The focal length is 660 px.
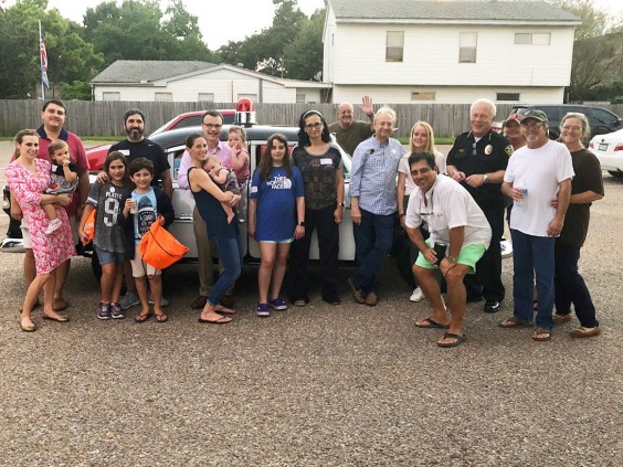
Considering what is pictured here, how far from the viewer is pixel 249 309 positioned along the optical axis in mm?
5971

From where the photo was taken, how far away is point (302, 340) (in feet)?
17.0

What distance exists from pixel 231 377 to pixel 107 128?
2728 centimetres

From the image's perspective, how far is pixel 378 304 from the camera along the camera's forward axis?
6155 millimetres

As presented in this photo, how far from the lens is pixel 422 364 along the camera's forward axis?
15.4ft

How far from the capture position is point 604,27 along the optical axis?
4200cm

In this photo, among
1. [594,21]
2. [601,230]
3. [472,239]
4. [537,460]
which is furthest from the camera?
[594,21]

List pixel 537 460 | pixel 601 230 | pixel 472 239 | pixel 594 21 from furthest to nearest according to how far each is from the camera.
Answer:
pixel 594 21, pixel 601 230, pixel 472 239, pixel 537 460

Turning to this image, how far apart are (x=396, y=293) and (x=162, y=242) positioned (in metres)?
2.40

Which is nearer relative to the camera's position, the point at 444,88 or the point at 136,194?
the point at 136,194

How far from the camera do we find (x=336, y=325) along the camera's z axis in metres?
5.54

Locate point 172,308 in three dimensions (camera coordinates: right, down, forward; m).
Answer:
(-1.27, 0.69, 6.00)

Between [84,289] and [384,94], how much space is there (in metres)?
27.8

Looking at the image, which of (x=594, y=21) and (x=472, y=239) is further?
(x=594, y=21)

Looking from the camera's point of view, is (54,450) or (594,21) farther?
(594,21)

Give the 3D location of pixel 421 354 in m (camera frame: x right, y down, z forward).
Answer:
(0.82, 0.91, 4.89)

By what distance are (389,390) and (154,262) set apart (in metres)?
2.30

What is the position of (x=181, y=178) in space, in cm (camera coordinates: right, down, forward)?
(-115, -49, 582)

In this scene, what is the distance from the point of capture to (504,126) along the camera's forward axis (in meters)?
5.99

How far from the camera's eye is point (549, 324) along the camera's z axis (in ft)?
17.1

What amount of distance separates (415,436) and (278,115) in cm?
2632

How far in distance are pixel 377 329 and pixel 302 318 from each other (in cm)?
68

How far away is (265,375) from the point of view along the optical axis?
14.7ft
